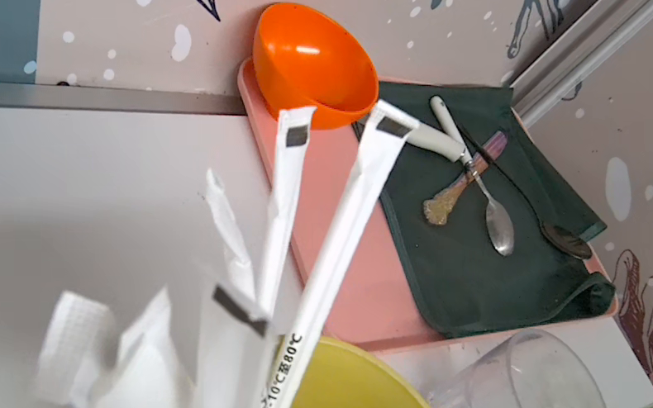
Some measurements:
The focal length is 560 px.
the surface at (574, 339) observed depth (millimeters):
562
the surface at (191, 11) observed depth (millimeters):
452
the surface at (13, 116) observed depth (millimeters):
357
